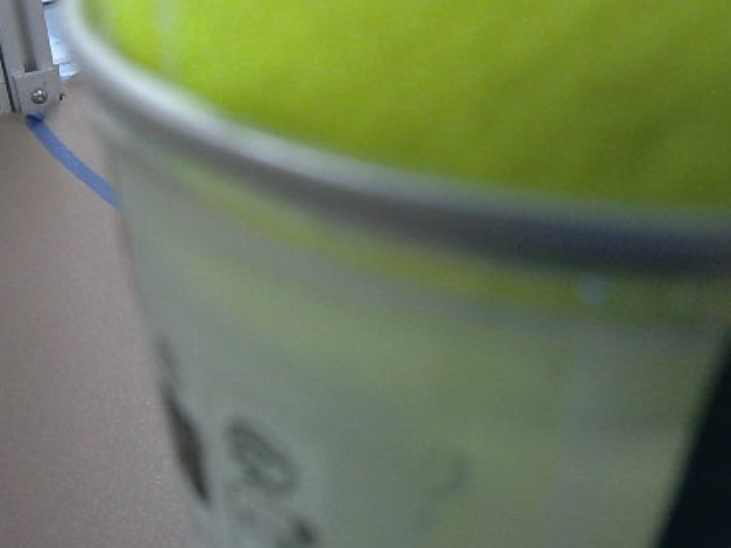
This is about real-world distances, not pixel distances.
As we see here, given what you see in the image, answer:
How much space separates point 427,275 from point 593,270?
0.02m

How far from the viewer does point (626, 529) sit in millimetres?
91

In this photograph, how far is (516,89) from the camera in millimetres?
86

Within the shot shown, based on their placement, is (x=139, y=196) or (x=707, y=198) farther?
(x=139, y=196)

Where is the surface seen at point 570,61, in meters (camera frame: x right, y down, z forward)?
(0.023, -0.024, 0.085)

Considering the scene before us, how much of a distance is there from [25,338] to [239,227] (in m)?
0.27

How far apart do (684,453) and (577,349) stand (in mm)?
18

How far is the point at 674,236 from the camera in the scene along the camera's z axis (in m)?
0.09

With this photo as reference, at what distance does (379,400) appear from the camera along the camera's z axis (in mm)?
91

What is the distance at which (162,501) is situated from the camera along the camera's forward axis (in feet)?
0.90

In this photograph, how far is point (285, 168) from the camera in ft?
0.31

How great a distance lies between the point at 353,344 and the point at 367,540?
2.7 cm

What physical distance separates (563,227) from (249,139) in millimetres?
41

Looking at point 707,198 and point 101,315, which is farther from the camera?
point 101,315

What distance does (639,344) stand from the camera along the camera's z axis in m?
0.08

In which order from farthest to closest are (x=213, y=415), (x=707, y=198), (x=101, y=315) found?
(x=101, y=315), (x=213, y=415), (x=707, y=198)

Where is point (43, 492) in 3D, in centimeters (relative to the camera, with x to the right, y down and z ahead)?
(-11.2, 7.6, 27.4)

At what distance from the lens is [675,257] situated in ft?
0.28

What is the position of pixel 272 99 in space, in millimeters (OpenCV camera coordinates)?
(-12, -22, 98)

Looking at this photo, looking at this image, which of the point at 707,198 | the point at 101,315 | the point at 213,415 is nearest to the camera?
the point at 707,198

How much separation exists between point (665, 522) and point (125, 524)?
0.711 ft

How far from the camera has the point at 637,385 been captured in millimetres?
84
